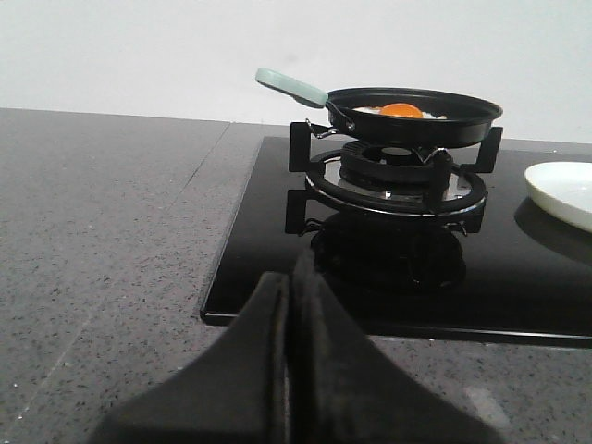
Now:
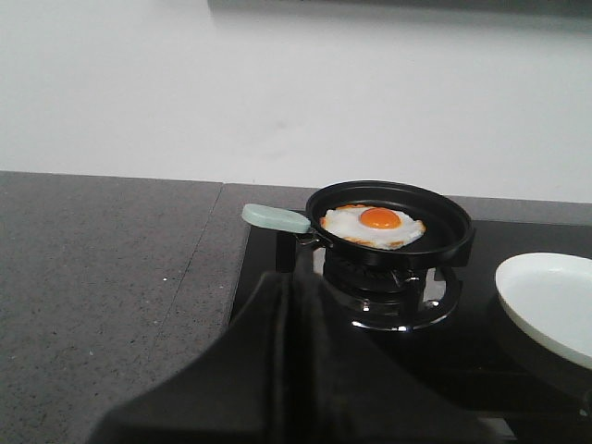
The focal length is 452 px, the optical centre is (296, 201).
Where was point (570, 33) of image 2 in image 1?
out of view
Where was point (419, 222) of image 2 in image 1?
[442, 116]
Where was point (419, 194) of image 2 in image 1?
[441, 98]
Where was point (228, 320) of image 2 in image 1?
[239, 206]
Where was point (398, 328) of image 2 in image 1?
[422, 215]
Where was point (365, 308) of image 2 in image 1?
[387, 198]
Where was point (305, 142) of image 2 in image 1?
[316, 77]
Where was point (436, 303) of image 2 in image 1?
[462, 197]
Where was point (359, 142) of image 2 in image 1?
[372, 77]
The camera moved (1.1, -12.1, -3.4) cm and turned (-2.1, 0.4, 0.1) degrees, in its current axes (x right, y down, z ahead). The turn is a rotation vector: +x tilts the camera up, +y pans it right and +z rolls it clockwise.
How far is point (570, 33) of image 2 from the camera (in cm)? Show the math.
Match in image 1: out of view, so can't triangulate
Depth ≈ 65.1 cm
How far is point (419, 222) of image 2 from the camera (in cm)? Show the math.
Match in image 1: (442, 116)
Lens distortion: small
Without the rotation = (442, 116) rotated by (2.1, -0.4, -0.1) degrees = (439, 99)
Disparity in y = 99 - 222 = -123 px
Pixels from centre = 99 - 201 = -102 px
Depth = (focal length * move down - pixels from centre * move ahead) / disparity = (452 * (-12.1) - (-102) * (-3.4)) / (-123) = (-5469.2 - 346.8) / (-123) = -5816 / (-123) = 47.3 cm
